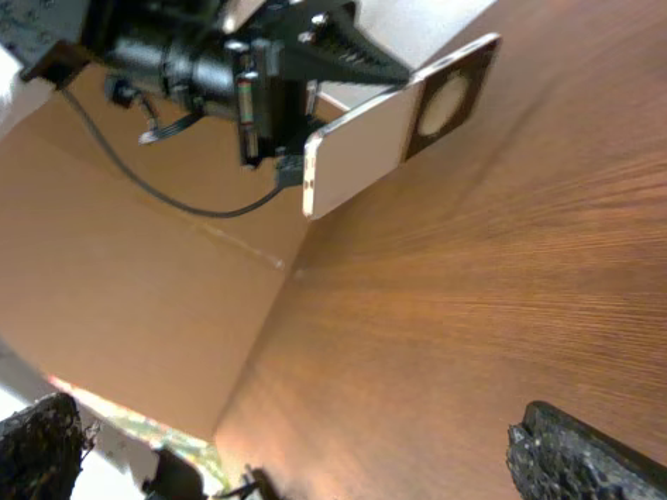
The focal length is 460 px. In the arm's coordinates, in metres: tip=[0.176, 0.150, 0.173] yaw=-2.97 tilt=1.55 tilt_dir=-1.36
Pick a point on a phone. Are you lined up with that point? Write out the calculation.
Phone: pixel (406, 119)
Spot straight below the gripper: below the picture
Error right in the picture ≈ 0.047 m
Error up in the picture ≈ 0.229 m
Picture right, in the arm's axes = (cos(yaw), sin(yaw)) = (cos(-2.97), sin(-2.97)) = (-0.985, -0.171)
Picture up, in the arm's axes = (-sin(yaw), cos(yaw)) = (0.171, -0.985)
Move = error right × picture right + error up × picture up = 0.047 × (-0.985, -0.171) + 0.229 × (0.171, -0.985) = (-0.007, -0.234) m
Target = tip + move = (0.176, 0.150) + (-0.007, -0.234) = (0.169, -0.084) m
Distance to move = √((-0.007)² + (-0.234)²) = 0.234 m
Lined up (within 0.02 m)? 0.234 ≥ 0.02, so no
